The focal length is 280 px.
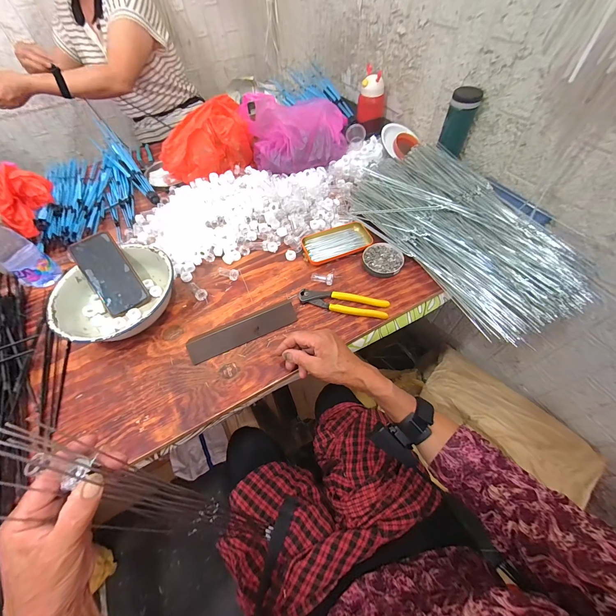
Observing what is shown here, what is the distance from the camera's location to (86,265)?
0.527 m

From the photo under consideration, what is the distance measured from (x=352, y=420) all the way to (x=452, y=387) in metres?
0.387

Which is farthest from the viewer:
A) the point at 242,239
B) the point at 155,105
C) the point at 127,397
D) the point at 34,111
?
the point at 34,111

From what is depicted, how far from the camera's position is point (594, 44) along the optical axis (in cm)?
35.9

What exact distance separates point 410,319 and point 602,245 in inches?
15.78

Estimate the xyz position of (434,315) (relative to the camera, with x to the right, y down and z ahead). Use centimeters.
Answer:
(51.4, 3.1, 112.8)

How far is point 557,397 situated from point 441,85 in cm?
88.2

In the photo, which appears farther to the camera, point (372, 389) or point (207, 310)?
point (207, 310)

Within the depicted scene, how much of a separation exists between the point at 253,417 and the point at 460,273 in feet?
3.051

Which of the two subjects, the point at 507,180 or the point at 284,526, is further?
the point at 507,180

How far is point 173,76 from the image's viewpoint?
1.046 m

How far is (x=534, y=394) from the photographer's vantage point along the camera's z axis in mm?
845

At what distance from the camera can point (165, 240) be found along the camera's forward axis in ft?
1.995

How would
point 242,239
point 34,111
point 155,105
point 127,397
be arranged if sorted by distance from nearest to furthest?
point 127,397
point 242,239
point 155,105
point 34,111

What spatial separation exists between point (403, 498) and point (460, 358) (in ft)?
1.870

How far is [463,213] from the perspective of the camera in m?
0.573

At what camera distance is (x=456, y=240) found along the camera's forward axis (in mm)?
550

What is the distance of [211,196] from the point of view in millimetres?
679

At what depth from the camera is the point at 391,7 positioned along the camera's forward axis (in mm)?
696

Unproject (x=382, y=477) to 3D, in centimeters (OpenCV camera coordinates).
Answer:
(13.1, 29.5, 48.5)

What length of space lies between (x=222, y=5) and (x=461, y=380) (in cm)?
187.8

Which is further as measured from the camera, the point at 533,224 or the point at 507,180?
the point at 507,180

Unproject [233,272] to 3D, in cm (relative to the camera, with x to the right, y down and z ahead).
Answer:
(-15.2, -7.3, 56.9)
